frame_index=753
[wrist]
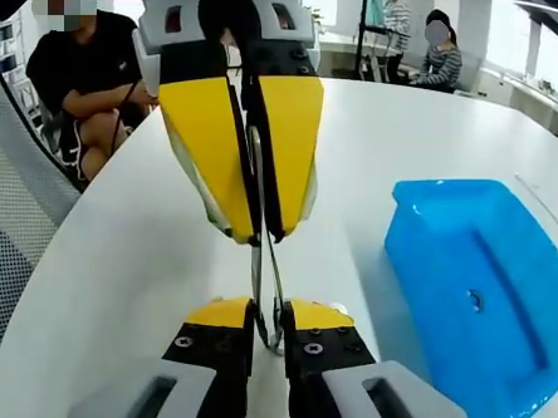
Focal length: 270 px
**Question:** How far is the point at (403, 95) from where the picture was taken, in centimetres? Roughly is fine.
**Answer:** 53 cm

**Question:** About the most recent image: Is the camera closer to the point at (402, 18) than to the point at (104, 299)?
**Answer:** nope

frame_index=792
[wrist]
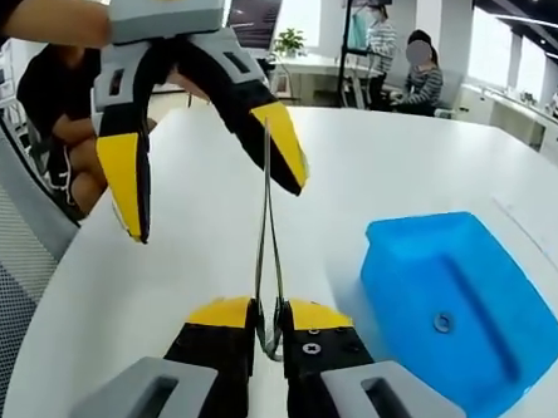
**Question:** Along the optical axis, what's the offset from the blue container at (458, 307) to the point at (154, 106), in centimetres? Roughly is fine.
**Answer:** 317 cm

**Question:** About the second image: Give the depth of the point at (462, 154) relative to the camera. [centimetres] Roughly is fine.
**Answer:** 47 cm

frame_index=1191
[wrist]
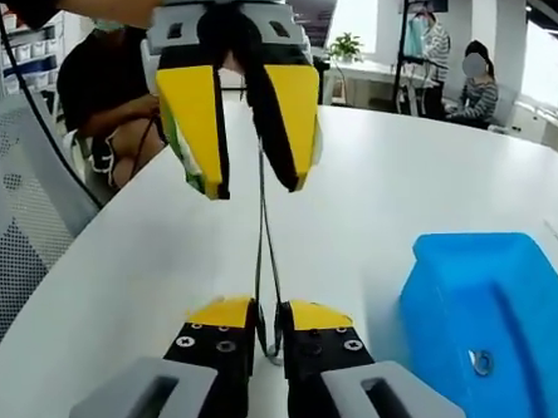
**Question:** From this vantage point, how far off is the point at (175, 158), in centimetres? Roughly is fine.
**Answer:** 34 cm

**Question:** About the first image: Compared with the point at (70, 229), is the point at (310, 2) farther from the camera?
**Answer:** yep

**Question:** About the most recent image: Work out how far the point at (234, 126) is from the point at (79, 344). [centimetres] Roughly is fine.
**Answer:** 42 cm

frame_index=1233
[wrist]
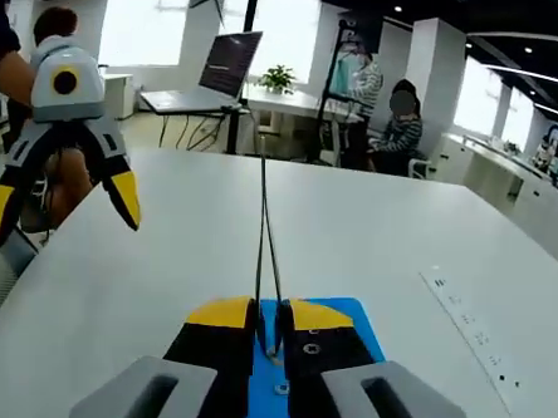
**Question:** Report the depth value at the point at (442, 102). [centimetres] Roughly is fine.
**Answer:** 327 cm

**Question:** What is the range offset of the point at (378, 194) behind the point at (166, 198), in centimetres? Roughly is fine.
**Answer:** 19 cm

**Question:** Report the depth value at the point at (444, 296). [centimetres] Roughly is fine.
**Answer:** 33 cm

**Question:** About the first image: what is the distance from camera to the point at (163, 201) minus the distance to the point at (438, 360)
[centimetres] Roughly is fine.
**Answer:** 12 cm

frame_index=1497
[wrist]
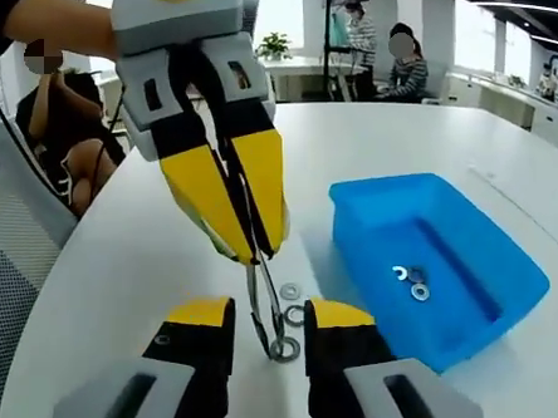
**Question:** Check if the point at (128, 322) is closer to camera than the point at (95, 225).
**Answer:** yep

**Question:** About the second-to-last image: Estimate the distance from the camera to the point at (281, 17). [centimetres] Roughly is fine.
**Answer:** 336 cm

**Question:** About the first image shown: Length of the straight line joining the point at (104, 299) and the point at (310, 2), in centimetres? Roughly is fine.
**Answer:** 435 cm

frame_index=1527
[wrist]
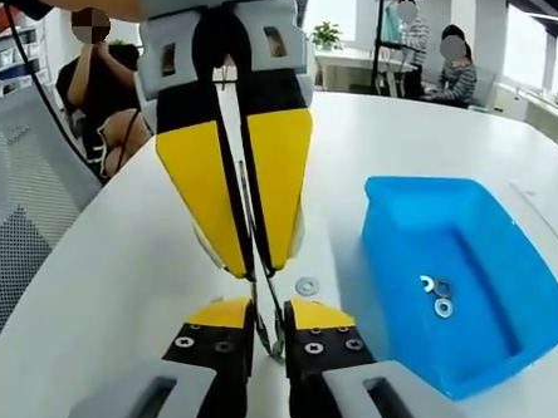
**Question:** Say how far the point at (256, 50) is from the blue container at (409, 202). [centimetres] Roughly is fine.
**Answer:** 17 cm

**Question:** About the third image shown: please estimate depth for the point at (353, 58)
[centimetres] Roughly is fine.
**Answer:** 256 cm

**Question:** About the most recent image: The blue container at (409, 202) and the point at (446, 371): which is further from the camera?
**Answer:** the blue container at (409, 202)

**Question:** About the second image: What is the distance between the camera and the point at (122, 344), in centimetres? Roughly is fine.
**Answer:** 15 cm

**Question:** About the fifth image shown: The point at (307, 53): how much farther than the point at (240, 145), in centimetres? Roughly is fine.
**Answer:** 360 cm

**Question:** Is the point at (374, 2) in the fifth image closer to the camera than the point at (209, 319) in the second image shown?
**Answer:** nope

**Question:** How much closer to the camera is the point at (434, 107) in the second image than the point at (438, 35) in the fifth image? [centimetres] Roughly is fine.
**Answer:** 107 cm

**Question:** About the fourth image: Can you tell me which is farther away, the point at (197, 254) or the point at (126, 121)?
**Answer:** the point at (126, 121)

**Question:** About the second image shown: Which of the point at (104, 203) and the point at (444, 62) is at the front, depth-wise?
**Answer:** the point at (104, 203)

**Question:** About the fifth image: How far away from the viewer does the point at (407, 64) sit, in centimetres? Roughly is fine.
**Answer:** 171 cm

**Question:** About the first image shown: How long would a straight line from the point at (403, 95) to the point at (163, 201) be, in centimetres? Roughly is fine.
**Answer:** 57 cm

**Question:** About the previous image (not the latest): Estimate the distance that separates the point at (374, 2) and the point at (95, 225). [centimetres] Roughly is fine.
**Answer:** 478 cm

